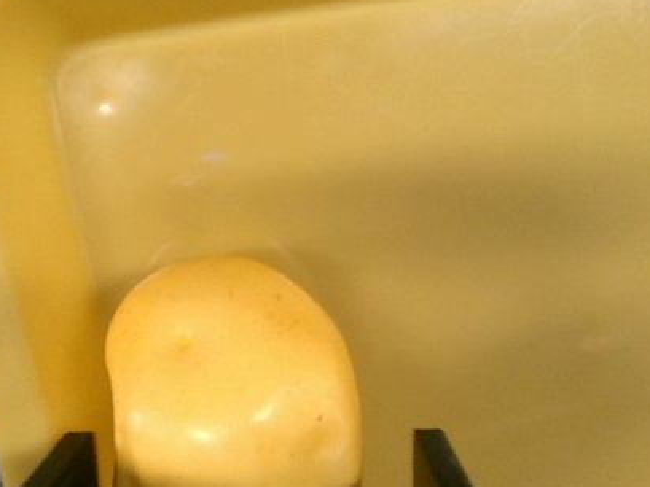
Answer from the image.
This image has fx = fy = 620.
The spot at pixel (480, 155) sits 0.171 m from the camera.
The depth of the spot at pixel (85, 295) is 0.156 m.
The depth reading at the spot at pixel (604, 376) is 0.189 m.
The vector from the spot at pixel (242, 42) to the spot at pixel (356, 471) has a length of 0.108 m.
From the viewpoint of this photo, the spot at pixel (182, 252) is 0.162 m away.
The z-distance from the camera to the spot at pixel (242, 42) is 0.156 m.
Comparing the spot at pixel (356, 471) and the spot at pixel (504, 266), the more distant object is the spot at pixel (504, 266).
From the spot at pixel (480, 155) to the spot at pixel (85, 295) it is 0.112 m.
